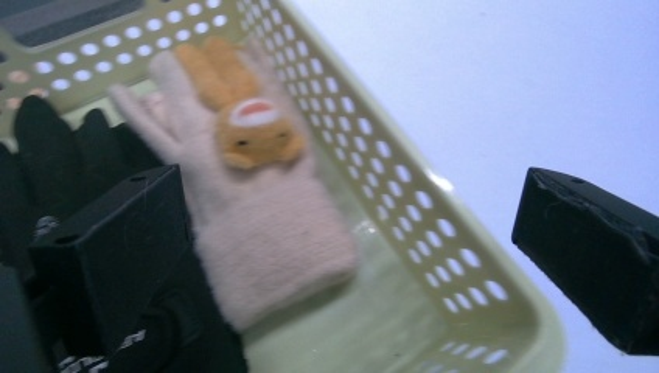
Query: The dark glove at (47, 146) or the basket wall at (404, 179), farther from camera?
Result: dark glove
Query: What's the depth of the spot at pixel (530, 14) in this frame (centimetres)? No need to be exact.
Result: 30
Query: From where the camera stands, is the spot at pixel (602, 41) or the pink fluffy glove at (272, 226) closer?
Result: pink fluffy glove at (272, 226)
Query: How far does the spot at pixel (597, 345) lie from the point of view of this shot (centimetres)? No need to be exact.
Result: 19
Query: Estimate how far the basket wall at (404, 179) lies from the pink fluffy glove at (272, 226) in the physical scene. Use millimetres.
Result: 67
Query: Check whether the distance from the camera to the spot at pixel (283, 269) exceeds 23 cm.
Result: Nope.
